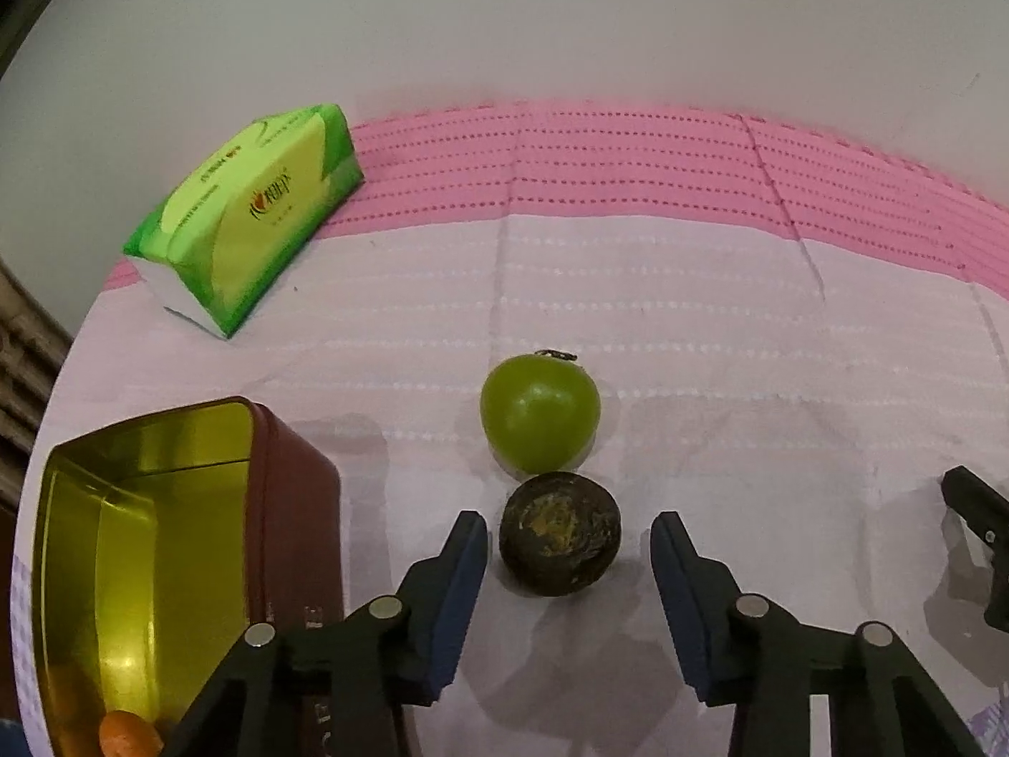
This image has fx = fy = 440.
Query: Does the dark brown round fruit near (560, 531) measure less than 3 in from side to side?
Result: yep
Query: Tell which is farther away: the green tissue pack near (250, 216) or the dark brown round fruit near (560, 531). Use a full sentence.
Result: Between the green tissue pack near (250, 216) and the dark brown round fruit near (560, 531), the more distant from the lens is the green tissue pack.
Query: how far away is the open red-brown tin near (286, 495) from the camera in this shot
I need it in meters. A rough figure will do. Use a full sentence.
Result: The open red-brown tin near (286, 495) appears at a camera distance of 0.11 m.
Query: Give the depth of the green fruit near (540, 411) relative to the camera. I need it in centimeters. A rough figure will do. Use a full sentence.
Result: The distance between the lens and the green fruit near (540, 411) is 13 cm.
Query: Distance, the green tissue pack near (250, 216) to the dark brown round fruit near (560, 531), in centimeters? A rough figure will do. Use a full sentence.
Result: The dark brown round fruit near (560, 531) lies at a distance from the green tissue pack near (250, 216) of about 21 cm.
